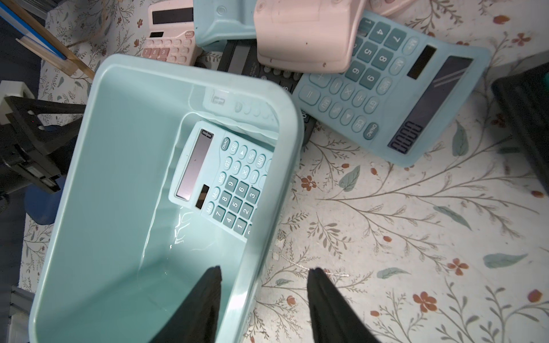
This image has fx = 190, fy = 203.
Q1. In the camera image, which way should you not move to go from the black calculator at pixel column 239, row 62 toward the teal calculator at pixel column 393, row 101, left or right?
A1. left

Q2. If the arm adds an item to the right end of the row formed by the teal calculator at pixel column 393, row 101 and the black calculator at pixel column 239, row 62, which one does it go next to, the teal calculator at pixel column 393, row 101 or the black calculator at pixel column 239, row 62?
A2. the teal calculator

